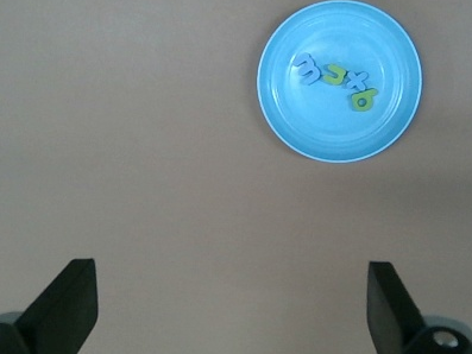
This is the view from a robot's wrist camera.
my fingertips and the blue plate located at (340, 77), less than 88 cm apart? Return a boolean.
True
